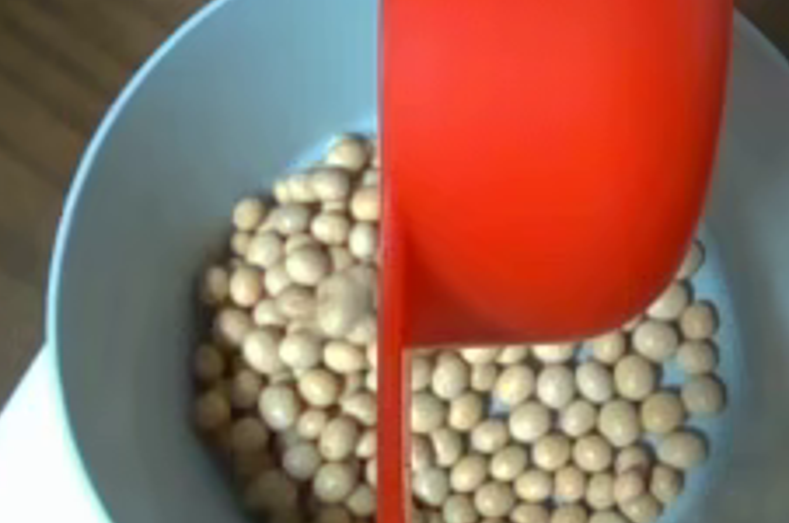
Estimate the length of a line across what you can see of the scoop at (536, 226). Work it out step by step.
Actual span ≈ 2.8 cm
Edges: (386, 225), (697, 228)
Apparent span = √((697 - 386)² + (228 - 225)²) = 311 px
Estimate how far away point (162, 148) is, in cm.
18.6
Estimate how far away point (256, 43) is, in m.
0.187
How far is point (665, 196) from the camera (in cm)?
9.7
